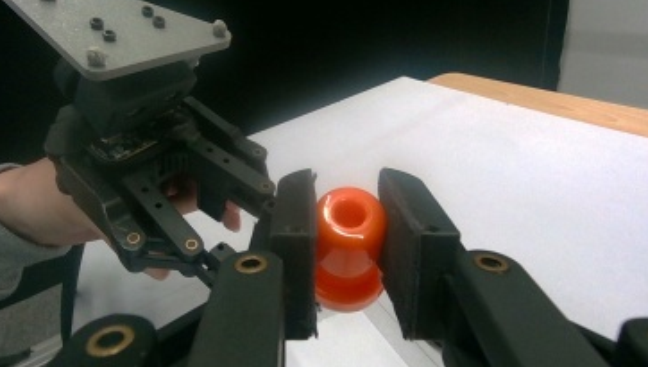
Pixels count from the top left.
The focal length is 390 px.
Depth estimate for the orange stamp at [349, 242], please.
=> 91 mm
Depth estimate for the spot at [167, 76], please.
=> 152 mm
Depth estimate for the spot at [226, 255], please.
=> 152 mm
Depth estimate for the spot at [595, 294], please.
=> 231 mm
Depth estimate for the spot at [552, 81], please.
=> 1572 mm
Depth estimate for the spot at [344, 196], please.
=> 98 mm
